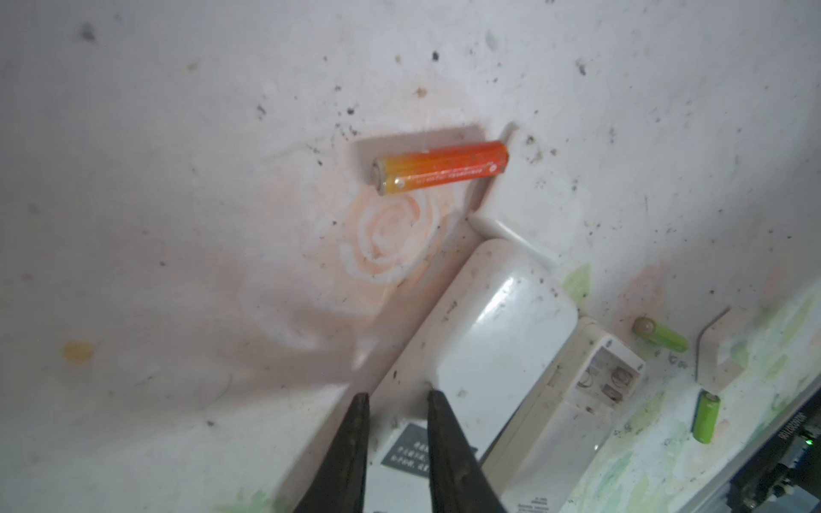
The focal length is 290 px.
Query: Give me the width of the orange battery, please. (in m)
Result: approx. 0.010 meters
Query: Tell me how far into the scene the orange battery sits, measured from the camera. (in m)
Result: approx. 0.084 meters
